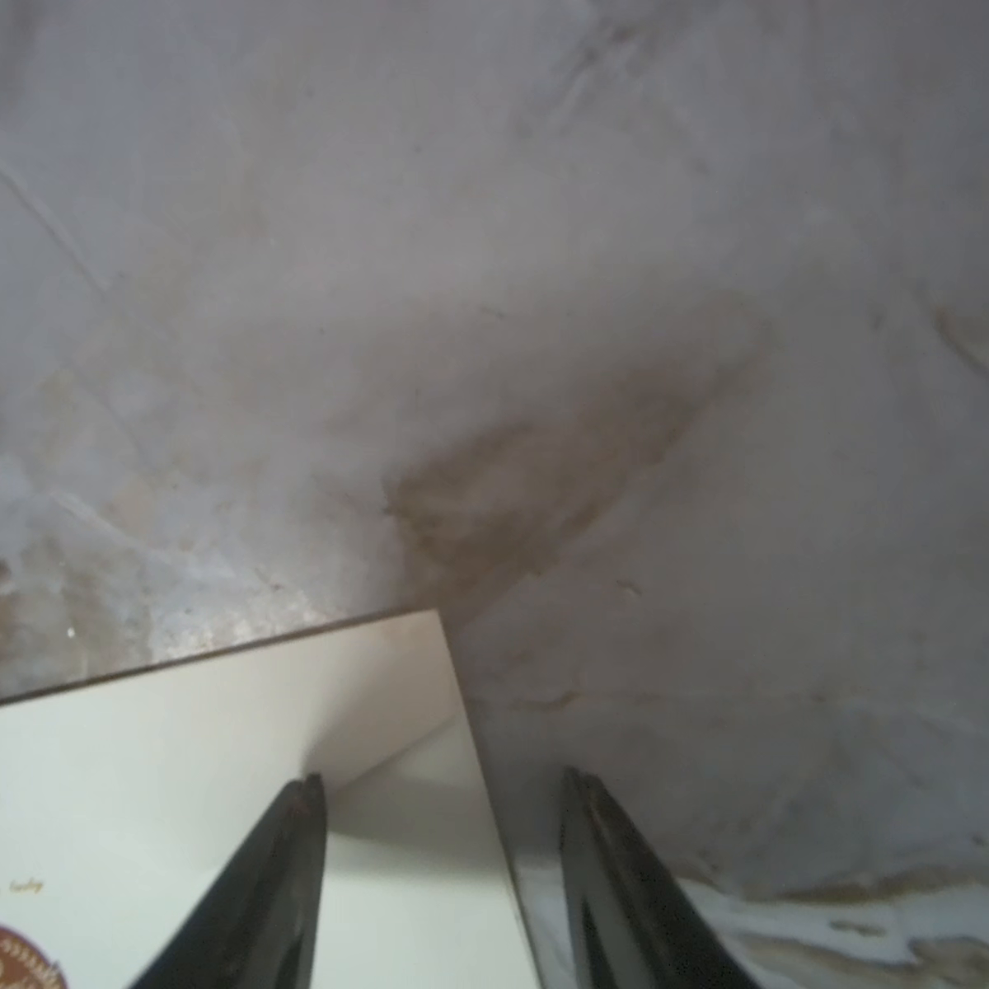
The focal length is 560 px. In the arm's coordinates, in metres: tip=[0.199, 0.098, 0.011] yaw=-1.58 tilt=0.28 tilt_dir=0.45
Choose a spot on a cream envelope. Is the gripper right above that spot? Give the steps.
Cream envelope: pixel (56, 818)
Spot straight below the gripper: (447, 799)
Error right in the picture: about -0.075 m
Error up in the picture: about -0.011 m
Picture right, in the arm's axes = (cos(yaw), sin(yaw)) = (cos(-1.58), sin(-1.58)) = (-0.009, -1.000)
Picture up, in the arm's axes = (-sin(yaw), cos(yaw)) = (1.000, -0.009)
Move = error right * picture right + error up * picture up = -0.075 * (-0.009, -1.000) + (-0.011) * (1.000, -0.009) = (-0.010, 0.075) m
Goal = tip + move = (0.199, 0.098) + (-0.010, 0.075) = (0.189, 0.173) m
Length of the move = sqrt((-0.010)^2 + 0.075^2) = 0.076 m
Lined up (within 0.02 m)? 0.076 >= 0.02, so no
